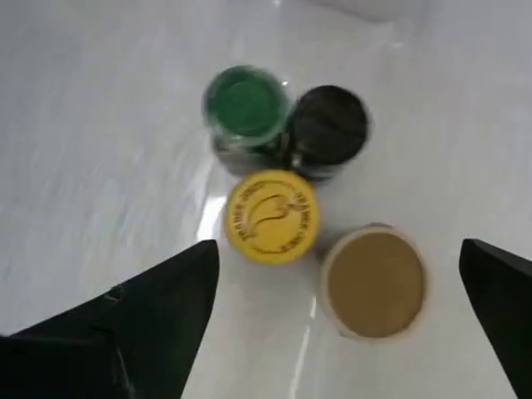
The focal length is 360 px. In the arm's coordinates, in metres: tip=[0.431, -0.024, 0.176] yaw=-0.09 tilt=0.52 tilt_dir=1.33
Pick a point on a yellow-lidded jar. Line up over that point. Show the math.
Yellow-lidded jar: at (273, 217)
Going straight down, the gripper lands at: (322, 258)
Error right in the picture: about -0.025 m
Error up in the picture: about 0.020 m
Picture right, in the arm's axes = (cos(yaw), sin(yaw)) = (cos(-0.09), sin(-0.09)) = (0.996, -0.090)
Picture up, in the arm's axes = (-sin(yaw), cos(yaw)) = (0.090, 0.996)
Move = error right * picture right + error up * picture up = -0.025 * (0.996, -0.090) + 0.020 * (0.090, 0.996) = (-0.023, 0.022) m
Goal = tip + move = (0.431, -0.024) + (-0.023, 0.022) = (0.408, -0.002) m
Length of the move = sqrt((-0.023)^2 + 0.022^2) = 0.032 m
Lined up before moving (within 0.02 m)? 0.032 >= 0.02, so no
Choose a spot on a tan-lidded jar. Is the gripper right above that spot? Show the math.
Tan-lidded jar: at (374, 272)
Going straight down, the gripper lands at: (322, 258)
Error right in the picture: about 0.027 m
Error up in the picture: about -0.007 m
Picture right, in the arm's axes = (cos(yaw), sin(yaw)) = (cos(-0.09), sin(-0.09)) = (0.996, -0.090)
Picture up, in the arm's axes = (-sin(yaw), cos(yaw)) = (0.090, 0.996)
Move = error right * picture right + error up * picture up = 0.027 * (0.996, -0.090) + (-0.007) * (0.090, 0.996) = (0.026, -0.009) m
Goal = tip + move = (0.431, -0.024) + (0.026, -0.009) = (0.457, -0.033) m
Length of the move = sqrt(0.026^2 + (-0.009)^2) = 0.028 m
Lined up (within 0.02 m)? 0.028 >= 0.02, so no
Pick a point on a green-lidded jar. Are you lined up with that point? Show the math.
Green-lidded jar: at (245, 100)
Going straight down, the gripper lands at: (322, 258)
Error right in the picture: about -0.040 m
Error up in the picture: about 0.081 m
Picture right, in the arm's axes = (cos(yaw), sin(yaw)) = (cos(-0.09), sin(-0.09)) = (0.996, -0.090)
Picture up, in the arm's axes = (-sin(yaw), cos(yaw)) = (0.090, 0.996)
Move = error right * picture right + error up * picture up = -0.040 * (0.996, -0.090) + 0.081 * (0.090, 0.996) = (-0.033, 0.084) m
Goal = tip + move = (0.431, -0.024) + (-0.033, 0.084) = (0.398, 0.060) m
Length of the move = sqrt((-0.033)^2 + 0.084^2) = 0.090 m
Lined up (within 0.02 m)? 0.090 >= 0.02, so no
